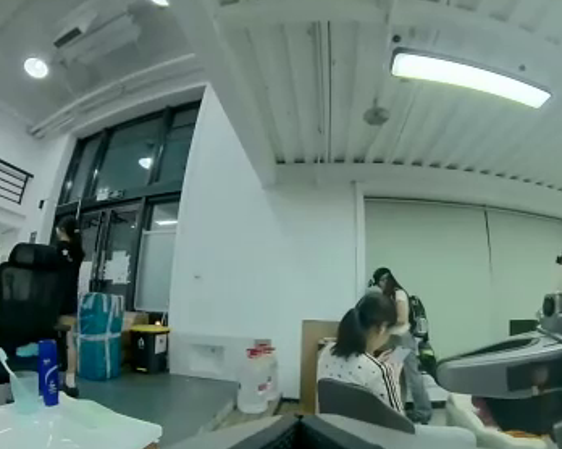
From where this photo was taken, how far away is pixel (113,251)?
Approximately 365.2 centimeters.
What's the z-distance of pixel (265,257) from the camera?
About 283.9 centimeters.
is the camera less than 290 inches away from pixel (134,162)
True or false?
true
